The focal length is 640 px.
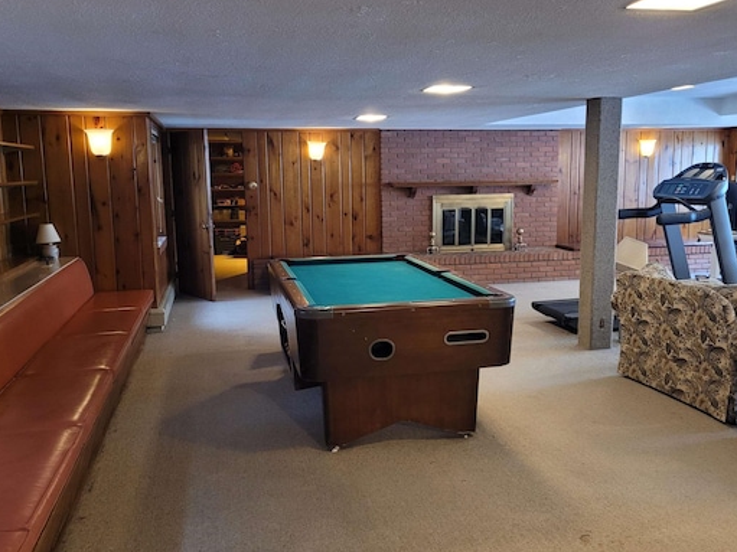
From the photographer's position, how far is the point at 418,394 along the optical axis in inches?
140

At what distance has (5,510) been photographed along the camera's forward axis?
2.03 meters

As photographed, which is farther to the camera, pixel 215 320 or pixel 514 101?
pixel 215 320

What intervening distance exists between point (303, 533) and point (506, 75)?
9.28 feet

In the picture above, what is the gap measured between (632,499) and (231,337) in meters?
3.93

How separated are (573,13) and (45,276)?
13.0 ft

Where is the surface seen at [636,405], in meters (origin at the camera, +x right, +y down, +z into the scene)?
(1.71, 0.82, 4.05)

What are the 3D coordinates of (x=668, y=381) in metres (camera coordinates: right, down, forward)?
(1.97, 0.69, 4.19)

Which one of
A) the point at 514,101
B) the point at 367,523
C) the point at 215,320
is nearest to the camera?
the point at 367,523

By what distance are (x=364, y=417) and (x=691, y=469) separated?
1.67m

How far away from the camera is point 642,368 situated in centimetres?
445

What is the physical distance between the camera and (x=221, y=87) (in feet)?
13.8

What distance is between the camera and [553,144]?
888 centimetres

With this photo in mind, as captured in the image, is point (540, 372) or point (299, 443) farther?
point (540, 372)

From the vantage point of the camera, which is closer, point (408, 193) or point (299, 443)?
point (299, 443)

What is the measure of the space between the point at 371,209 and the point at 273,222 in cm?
132

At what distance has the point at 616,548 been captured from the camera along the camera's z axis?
8.20ft

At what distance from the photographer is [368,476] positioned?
3145 millimetres

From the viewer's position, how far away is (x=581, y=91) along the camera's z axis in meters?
4.66

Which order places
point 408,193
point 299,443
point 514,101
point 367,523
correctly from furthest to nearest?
point 408,193, point 514,101, point 299,443, point 367,523

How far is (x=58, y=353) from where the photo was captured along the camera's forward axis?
12.4 feet

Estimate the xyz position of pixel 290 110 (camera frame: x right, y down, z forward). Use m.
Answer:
(-0.71, -1.51, 5.85)

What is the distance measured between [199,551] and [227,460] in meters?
0.83
